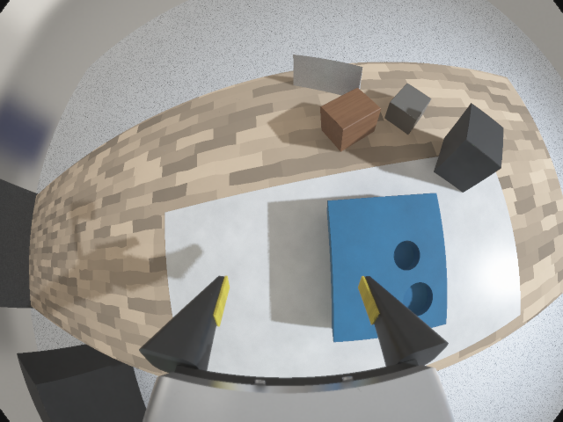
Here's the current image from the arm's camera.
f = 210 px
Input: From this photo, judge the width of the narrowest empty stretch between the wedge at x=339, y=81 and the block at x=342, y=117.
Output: 2.8 centimetres
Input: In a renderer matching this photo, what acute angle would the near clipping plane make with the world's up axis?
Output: 72 deg
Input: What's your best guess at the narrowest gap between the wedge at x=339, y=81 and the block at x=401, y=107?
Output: 5.5 centimetres
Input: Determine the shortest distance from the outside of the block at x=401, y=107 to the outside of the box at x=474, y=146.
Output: 5.0 centimetres
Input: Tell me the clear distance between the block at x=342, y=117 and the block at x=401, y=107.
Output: 3.2 centimetres
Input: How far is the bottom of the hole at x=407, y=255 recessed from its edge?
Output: 1.7 centimetres
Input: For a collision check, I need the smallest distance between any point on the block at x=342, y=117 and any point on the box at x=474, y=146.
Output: 10.5 centimetres
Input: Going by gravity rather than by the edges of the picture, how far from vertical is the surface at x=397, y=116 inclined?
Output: 0 deg
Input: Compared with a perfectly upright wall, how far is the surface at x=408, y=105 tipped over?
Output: 90 deg
